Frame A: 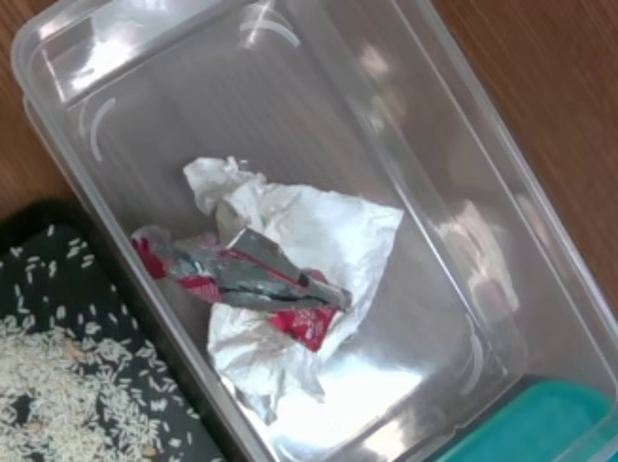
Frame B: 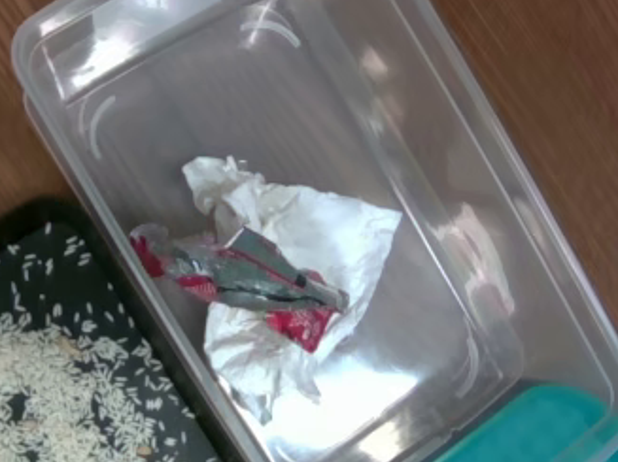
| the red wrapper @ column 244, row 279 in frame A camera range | 11 inches |
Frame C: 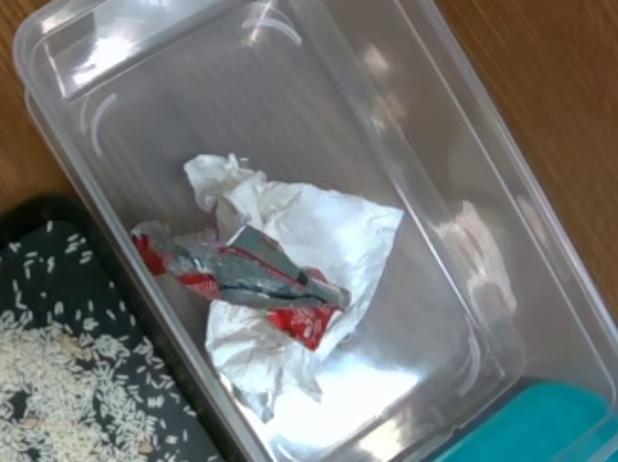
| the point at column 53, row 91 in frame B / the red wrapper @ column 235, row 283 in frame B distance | 5 inches |
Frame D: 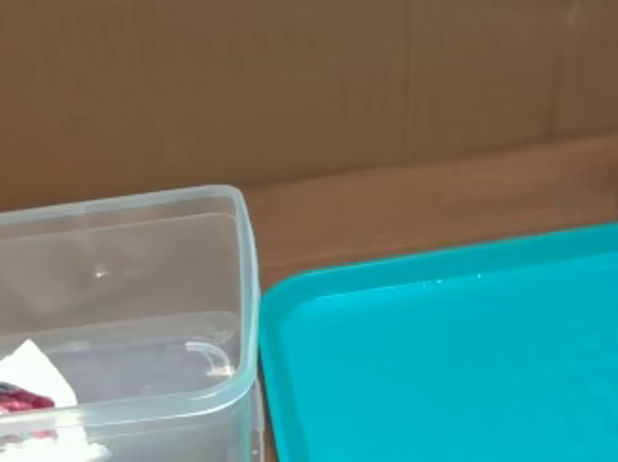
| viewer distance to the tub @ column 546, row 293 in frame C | 14 inches |
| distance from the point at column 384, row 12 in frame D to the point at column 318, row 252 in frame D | 9 inches |
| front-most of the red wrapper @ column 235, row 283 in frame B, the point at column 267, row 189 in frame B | the red wrapper @ column 235, row 283 in frame B |
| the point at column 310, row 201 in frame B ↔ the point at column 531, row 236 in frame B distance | 4 inches |
